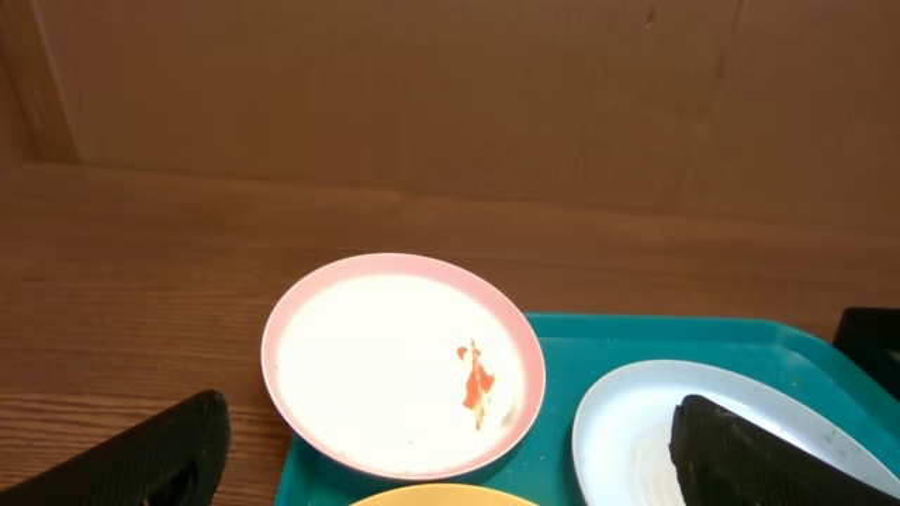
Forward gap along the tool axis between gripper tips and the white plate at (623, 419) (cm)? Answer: 14.7
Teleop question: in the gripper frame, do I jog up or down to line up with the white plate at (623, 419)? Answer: down
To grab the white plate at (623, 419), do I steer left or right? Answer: right
